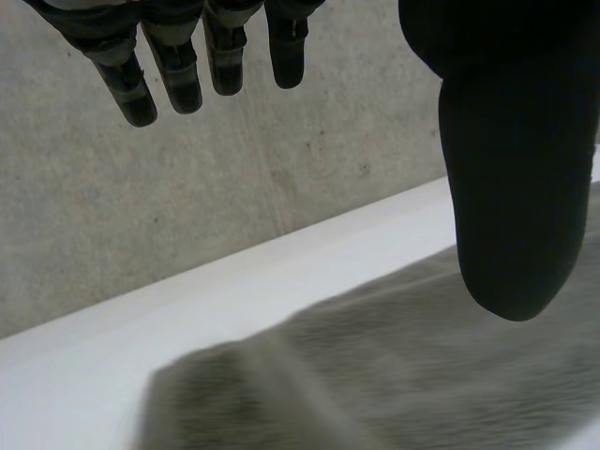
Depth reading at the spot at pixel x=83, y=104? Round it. 56cm.
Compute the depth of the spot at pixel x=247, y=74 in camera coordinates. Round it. 62cm.
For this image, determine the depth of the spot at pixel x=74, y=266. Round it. 56cm.
